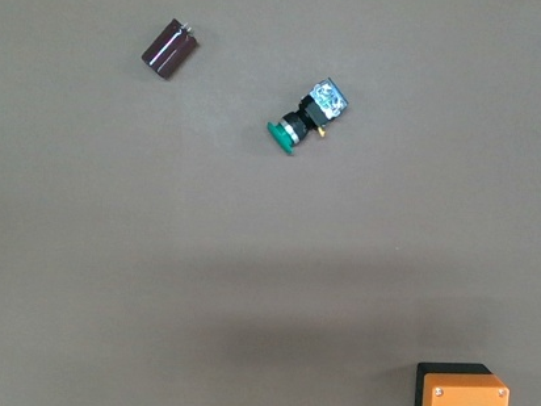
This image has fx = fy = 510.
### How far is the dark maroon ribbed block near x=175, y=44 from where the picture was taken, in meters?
0.496

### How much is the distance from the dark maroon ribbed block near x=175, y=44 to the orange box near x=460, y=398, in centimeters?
45.3

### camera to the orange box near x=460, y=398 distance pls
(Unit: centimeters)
51.1

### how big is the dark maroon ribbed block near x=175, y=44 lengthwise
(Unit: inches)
2.1

